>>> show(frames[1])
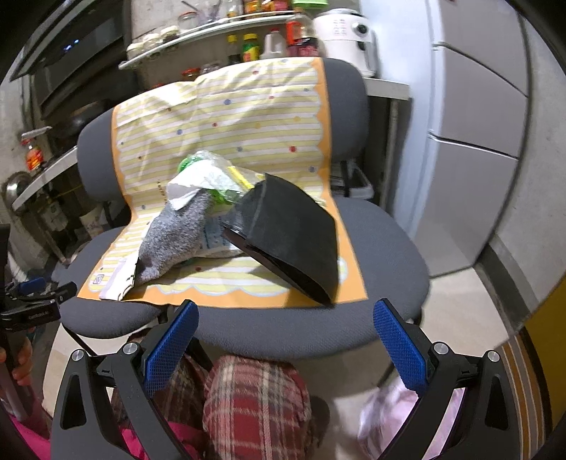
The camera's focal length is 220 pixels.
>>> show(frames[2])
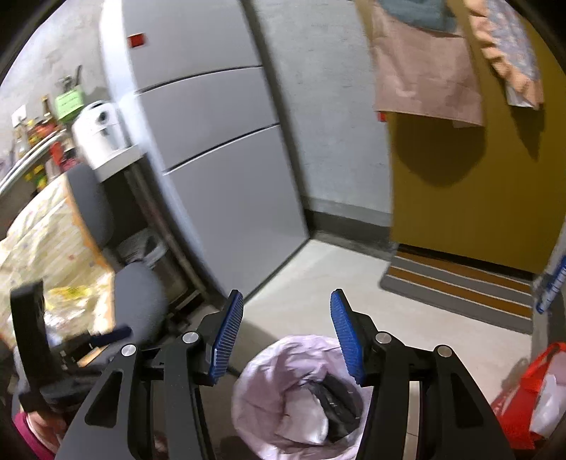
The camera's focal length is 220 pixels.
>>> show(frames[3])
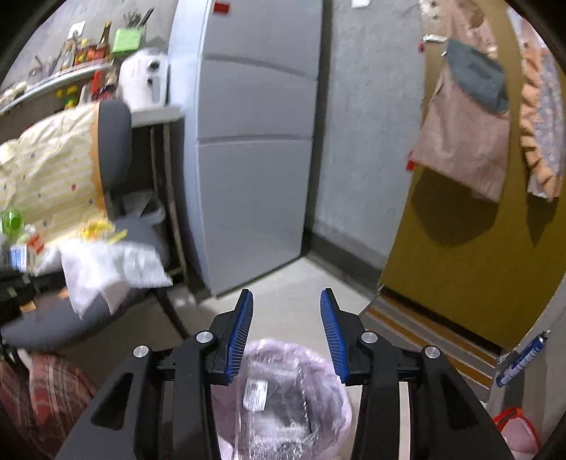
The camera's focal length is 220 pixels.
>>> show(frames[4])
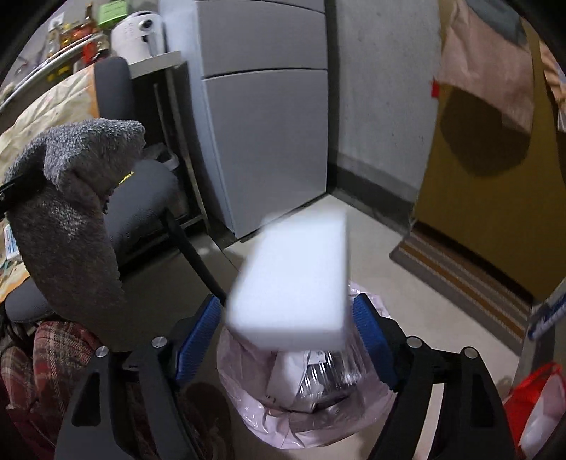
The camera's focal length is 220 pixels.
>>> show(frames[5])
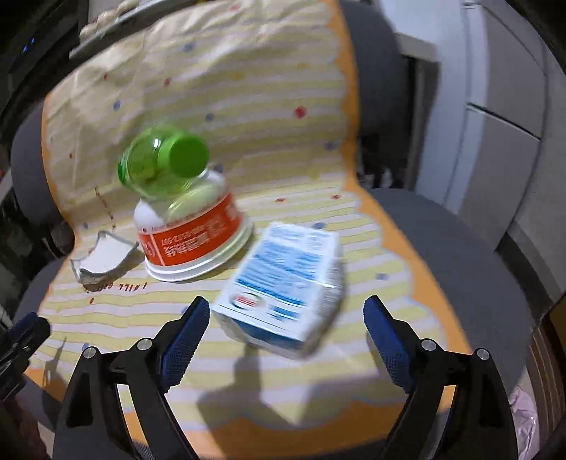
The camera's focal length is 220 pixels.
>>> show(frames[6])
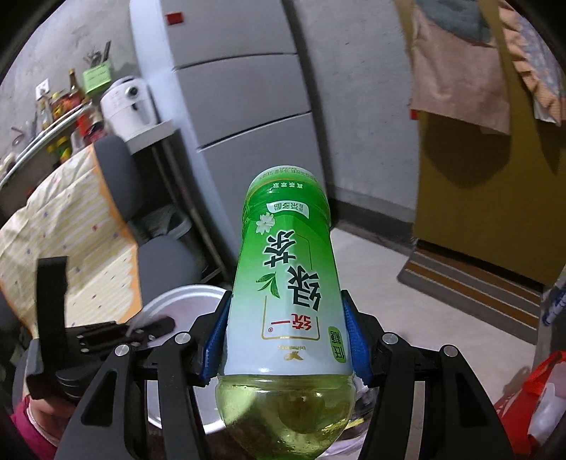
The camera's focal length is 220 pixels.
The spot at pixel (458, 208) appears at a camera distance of five hundred seventy-seven millimetres.
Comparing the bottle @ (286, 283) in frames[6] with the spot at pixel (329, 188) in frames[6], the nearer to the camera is the bottle @ (286, 283) in frames[6].
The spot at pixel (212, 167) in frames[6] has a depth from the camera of six hundred five millimetres.
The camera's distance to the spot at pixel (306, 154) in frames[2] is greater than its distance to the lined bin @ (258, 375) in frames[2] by five hundred forty-six millimetres.
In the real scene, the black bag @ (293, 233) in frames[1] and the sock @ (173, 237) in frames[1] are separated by one hundred seventy-six millimetres, point to point.
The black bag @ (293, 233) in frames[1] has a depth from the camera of two hundred sixty-two millimetres.
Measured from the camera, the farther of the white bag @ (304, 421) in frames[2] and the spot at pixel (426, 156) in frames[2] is the spot at pixel (426, 156) in frames[2].
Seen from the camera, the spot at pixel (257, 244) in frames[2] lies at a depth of eight hundred seventy-two millimetres.
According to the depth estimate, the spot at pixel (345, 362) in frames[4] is three hundred fifty-three millimetres from the camera.
